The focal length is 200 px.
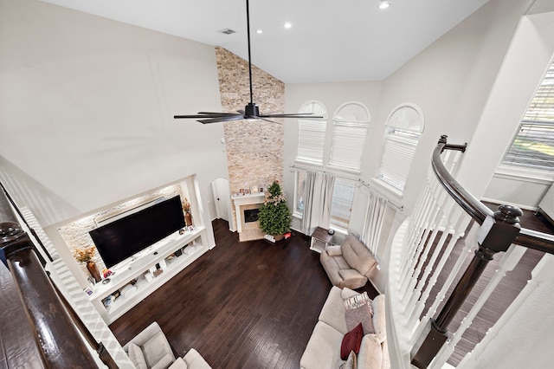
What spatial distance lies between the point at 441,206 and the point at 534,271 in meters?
0.71

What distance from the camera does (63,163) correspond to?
8.95 ft

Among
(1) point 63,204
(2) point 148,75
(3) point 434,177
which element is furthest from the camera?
(2) point 148,75

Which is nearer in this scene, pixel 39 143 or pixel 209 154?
pixel 39 143

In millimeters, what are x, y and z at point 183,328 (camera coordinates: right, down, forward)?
(-1783, 2737, 3727)

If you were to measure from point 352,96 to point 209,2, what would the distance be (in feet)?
10.9

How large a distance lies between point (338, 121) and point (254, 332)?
4937 mm

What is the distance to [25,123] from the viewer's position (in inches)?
93.9

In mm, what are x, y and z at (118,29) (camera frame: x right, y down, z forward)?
(-2388, -2323, 2951)

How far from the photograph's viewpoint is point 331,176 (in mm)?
5316

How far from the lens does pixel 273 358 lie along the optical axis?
11.0 ft

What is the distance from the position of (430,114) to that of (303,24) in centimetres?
241

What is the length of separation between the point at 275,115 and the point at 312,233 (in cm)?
452

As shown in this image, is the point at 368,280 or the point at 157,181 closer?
the point at 157,181

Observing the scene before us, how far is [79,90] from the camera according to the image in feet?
8.91

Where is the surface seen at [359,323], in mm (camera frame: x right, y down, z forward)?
(1336, 2245, 3172)

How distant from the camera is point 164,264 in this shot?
15.2 feet

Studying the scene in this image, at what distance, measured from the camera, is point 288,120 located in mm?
5562

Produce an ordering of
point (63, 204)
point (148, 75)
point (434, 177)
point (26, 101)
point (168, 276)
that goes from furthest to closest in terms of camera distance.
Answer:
point (168, 276), point (148, 75), point (63, 204), point (26, 101), point (434, 177)

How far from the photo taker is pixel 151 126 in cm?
358

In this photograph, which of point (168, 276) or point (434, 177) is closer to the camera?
point (434, 177)

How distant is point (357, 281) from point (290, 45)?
4966mm

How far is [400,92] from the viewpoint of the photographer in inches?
143
